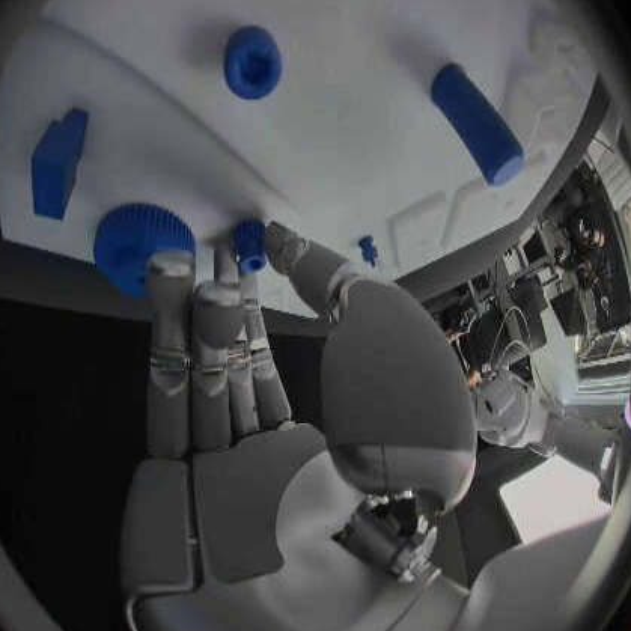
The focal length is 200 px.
When the small blue knob at [249, 243] and the bigger blue toothed gear at [133, 243] are compared by distance to the camera, the closer is the bigger blue toothed gear.
Pixel [399, 274] sits 29.3 centimeters from the camera.
The distance from the camera to pixel [310, 137] is 7.1 centimeters.
